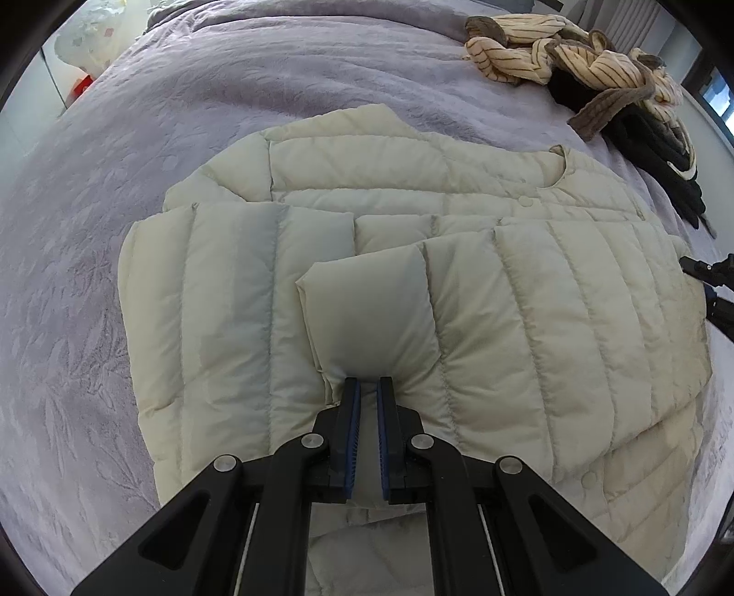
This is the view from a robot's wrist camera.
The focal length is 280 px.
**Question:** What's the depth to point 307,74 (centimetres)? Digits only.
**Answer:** 20.8

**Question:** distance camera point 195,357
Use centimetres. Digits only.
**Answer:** 9.9

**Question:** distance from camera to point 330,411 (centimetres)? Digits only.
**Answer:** 9.6

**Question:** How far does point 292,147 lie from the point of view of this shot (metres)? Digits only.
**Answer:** 0.143

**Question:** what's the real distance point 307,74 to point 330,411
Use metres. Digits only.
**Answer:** 0.304

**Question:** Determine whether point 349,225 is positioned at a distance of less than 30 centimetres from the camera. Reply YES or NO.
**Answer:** YES

